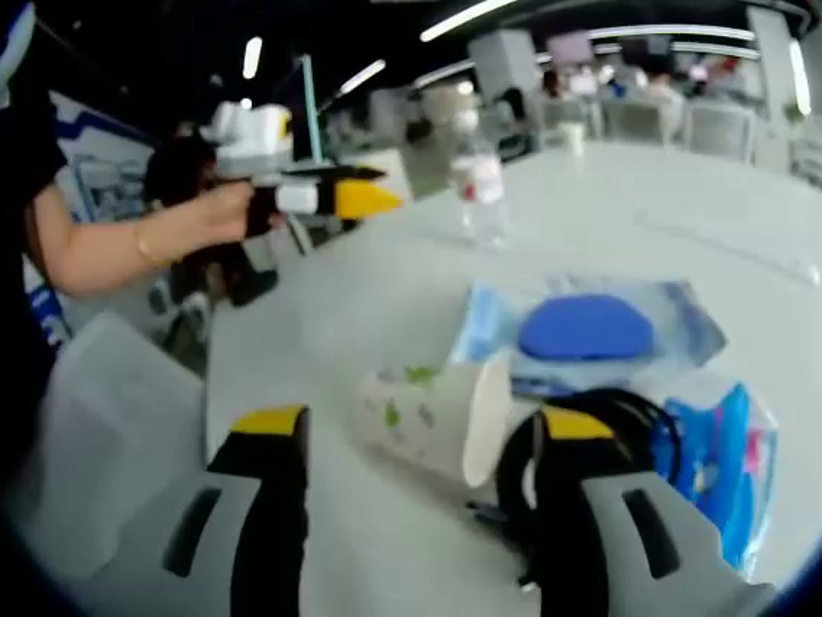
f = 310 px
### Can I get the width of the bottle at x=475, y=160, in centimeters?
6.0

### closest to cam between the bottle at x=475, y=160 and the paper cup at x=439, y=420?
paper cup

